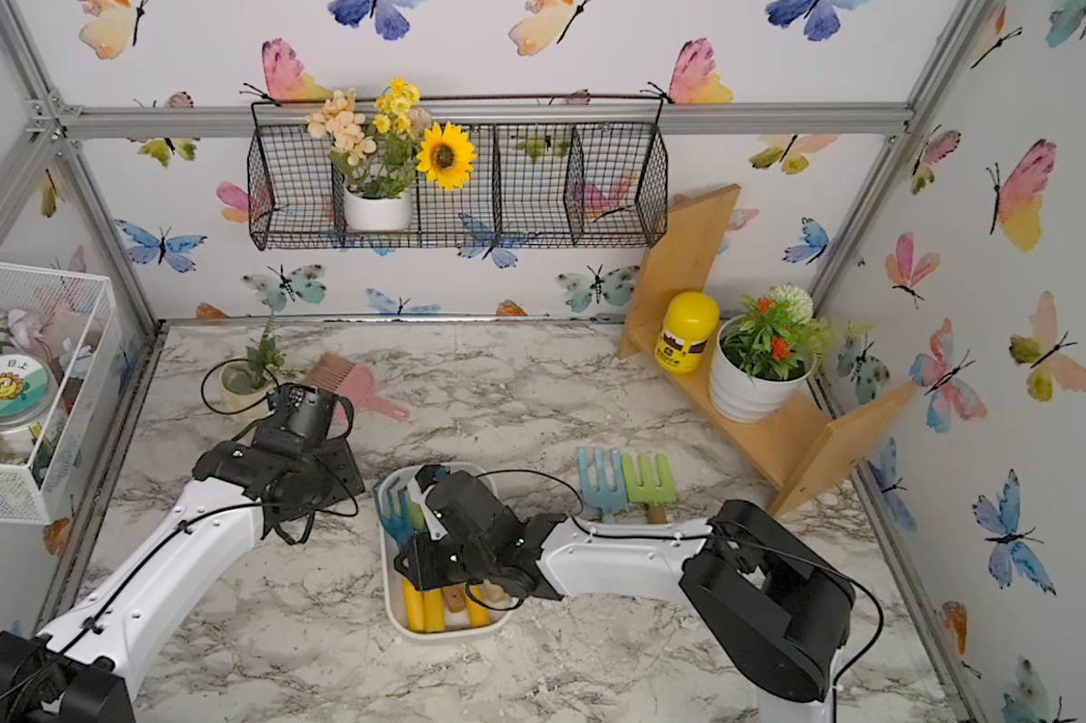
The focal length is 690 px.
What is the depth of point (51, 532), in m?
0.987
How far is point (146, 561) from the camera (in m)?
0.493
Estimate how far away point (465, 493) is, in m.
0.718
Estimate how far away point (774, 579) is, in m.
0.545
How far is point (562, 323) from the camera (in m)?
1.260
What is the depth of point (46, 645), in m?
0.432
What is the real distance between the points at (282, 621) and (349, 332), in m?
0.530
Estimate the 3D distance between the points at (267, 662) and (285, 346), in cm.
54.1
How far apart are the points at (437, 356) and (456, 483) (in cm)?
47.6
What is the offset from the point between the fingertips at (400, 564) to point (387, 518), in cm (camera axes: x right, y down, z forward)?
-1.8, -5.7, 1.5
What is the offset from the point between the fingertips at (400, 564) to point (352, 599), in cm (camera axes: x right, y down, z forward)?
-6.4, 5.0, 1.4
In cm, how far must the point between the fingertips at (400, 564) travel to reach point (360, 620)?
8.8
